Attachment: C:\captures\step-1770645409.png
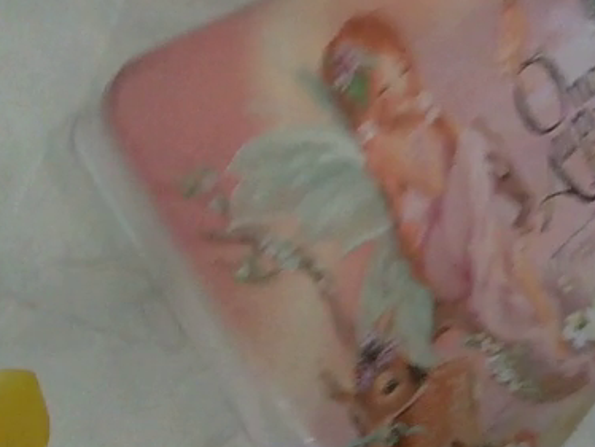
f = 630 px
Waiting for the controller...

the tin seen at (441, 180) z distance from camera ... 19 centimetres.
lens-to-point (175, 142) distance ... 15 centimetres.
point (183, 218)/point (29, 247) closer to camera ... Point (183, 218).
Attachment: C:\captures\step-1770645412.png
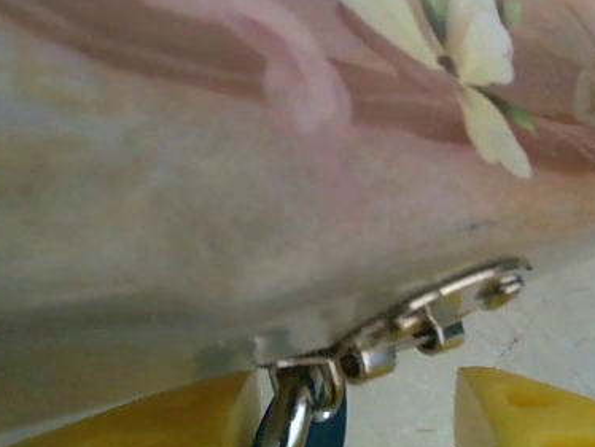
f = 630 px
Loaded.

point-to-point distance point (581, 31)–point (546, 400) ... 5 centimetres.
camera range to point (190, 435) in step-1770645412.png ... 7 centimetres.
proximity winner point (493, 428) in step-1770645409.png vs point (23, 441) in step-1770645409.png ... Point (23, 441) in step-1770645409.png.
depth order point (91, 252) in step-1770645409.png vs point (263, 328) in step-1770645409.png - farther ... Point (91, 252) in step-1770645409.png.
